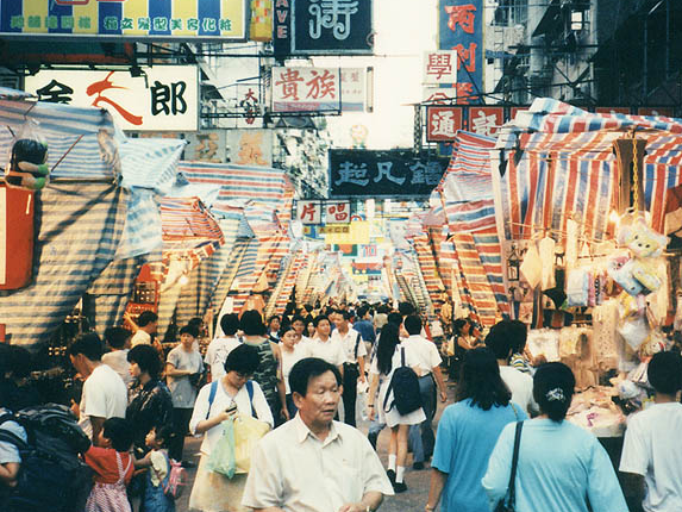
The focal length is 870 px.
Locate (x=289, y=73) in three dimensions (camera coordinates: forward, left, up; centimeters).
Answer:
(1725, 101, 362)

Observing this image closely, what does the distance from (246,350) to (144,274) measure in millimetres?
7928

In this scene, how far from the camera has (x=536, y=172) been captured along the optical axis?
10.1 metres

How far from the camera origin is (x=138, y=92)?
12892 millimetres

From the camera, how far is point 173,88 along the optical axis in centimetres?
1300

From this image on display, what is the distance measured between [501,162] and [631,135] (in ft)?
7.04

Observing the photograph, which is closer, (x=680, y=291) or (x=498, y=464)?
(x=498, y=464)

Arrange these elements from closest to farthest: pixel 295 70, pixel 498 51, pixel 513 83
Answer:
1. pixel 295 70
2. pixel 498 51
3. pixel 513 83

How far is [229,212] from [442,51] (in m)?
7.52

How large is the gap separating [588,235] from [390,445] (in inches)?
129

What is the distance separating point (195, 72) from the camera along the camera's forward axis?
1334cm

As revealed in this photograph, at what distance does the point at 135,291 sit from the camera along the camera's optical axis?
552 inches

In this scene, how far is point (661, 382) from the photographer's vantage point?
528cm

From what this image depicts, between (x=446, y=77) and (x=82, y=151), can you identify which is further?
(x=446, y=77)

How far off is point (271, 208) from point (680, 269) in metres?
8.68

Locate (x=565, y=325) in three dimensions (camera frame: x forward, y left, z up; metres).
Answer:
(10.44, -2.70, -0.83)

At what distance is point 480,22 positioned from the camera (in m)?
19.8

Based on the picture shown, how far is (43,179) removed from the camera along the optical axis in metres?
6.60

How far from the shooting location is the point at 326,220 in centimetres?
2812

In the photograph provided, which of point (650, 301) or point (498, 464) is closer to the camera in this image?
point (498, 464)

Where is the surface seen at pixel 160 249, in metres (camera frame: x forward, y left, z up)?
(8.97, 1.86, 0.07)

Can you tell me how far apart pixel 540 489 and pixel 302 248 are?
2128cm

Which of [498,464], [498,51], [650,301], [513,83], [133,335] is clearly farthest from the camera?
[513,83]
